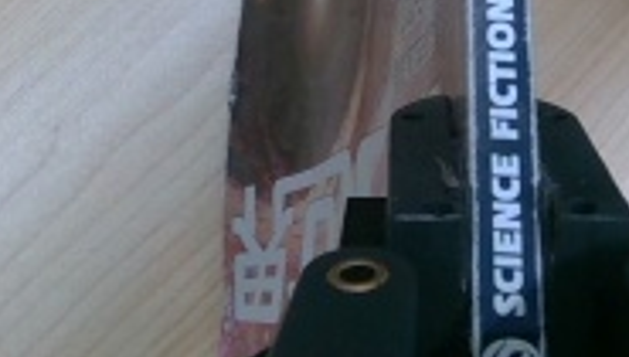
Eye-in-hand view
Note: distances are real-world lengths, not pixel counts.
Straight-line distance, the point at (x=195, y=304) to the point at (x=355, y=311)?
~181mm
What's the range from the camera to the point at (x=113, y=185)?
~250mm
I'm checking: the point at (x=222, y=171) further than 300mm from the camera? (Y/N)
N
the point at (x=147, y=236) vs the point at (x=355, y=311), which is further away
The point at (x=147, y=236)
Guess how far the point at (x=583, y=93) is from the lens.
~259mm
